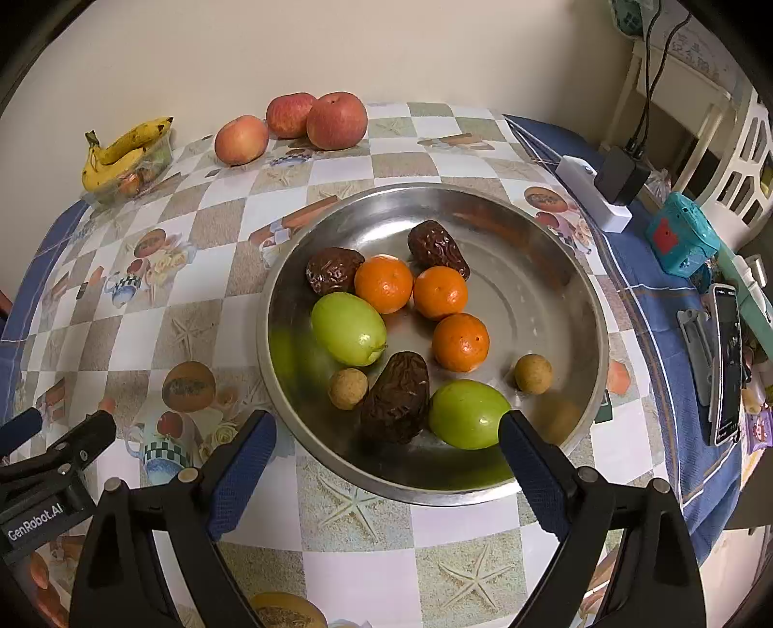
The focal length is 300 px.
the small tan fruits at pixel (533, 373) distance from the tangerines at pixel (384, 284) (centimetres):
10.9
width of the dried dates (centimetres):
3.3
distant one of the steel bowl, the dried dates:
steel bowl
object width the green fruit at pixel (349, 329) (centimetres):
5.1
